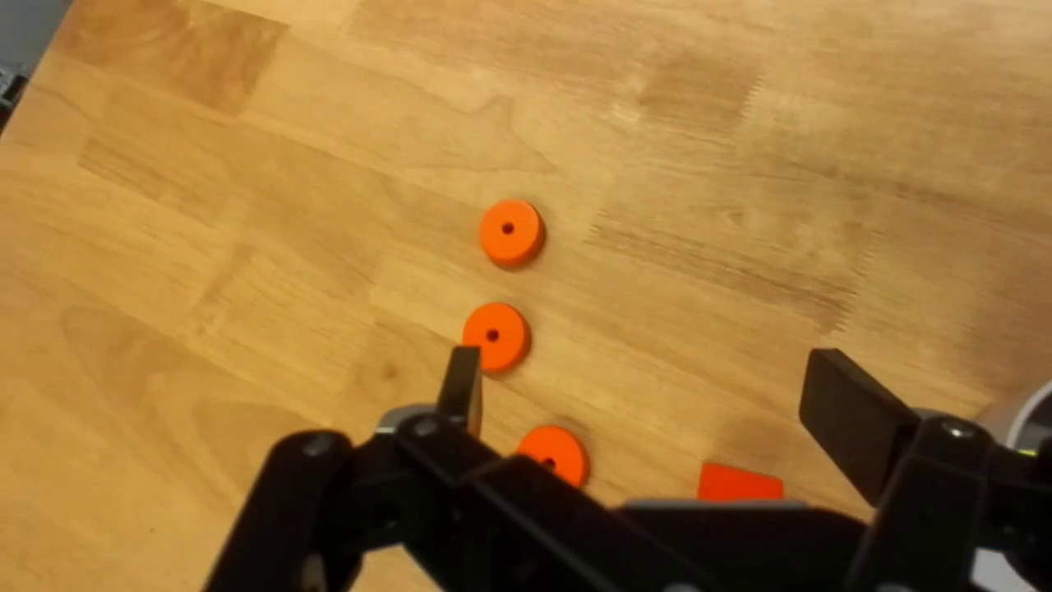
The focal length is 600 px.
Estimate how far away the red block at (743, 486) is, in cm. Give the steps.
Real span: about 3.3 cm
Edge pixels: (700, 480), (783, 492)
Apparent span = sqrt((783 - 700)^2 + (492 - 480)^2) = 84 px
Depth = focal length * real span / apparent span = 600 * 3.3 / 84 = 23.6 cm
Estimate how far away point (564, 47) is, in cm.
36.4
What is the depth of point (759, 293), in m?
0.301
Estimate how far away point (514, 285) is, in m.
0.339
